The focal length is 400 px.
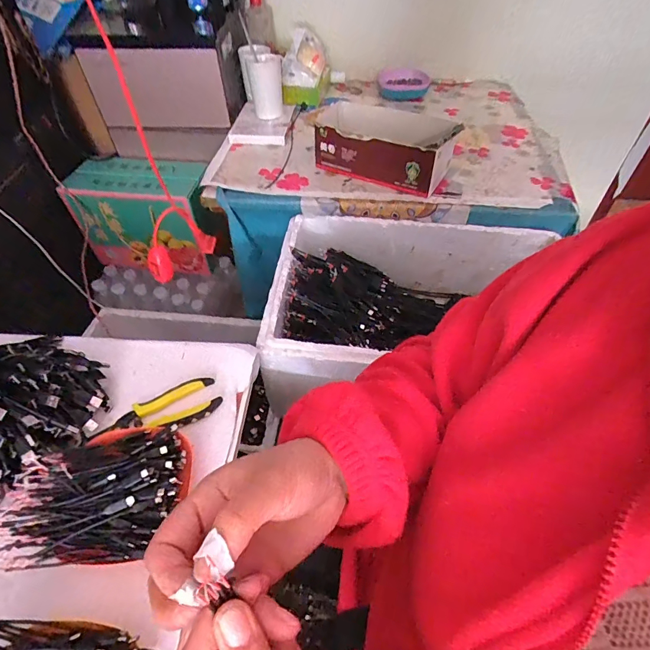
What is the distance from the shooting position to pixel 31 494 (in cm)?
40.2

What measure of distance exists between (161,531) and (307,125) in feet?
3.021

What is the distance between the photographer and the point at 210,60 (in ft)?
2.696

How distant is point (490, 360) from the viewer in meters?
0.270

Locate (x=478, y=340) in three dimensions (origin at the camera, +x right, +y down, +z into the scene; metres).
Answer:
(0.112, 0.011, 0.294)

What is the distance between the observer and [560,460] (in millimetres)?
212

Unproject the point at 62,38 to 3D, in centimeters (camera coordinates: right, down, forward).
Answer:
(-56.8, -62.1, 87.3)

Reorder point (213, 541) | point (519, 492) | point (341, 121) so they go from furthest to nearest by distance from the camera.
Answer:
point (341, 121) → point (519, 492) → point (213, 541)

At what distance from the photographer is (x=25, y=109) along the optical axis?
833 millimetres

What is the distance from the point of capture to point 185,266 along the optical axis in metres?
1.065

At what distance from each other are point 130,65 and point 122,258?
44.7 cm

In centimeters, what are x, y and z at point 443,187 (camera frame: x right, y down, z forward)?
(23.0, -26.8, 78.3)

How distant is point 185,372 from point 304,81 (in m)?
0.779

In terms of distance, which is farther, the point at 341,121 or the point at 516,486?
the point at 341,121

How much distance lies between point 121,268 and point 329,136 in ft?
2.186

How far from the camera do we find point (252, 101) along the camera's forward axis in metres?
0.945

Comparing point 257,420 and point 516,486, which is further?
point 257,420

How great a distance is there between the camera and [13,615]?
380 mm

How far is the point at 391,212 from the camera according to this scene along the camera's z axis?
2.525ft

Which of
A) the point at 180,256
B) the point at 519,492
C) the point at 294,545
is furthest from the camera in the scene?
the point at 180,256

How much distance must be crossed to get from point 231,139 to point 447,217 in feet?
1.658

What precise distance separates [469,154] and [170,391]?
30.17 inches
